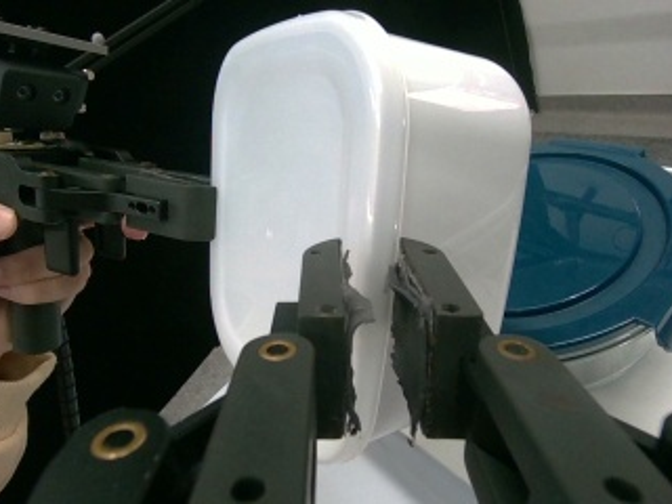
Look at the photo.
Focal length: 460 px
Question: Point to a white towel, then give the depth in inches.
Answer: I can't find the white towel in this picture.

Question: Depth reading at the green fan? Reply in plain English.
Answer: I can't find the green fan in this picture.

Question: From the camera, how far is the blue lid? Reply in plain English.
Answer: Roughly 8 inches from the viewpoint.

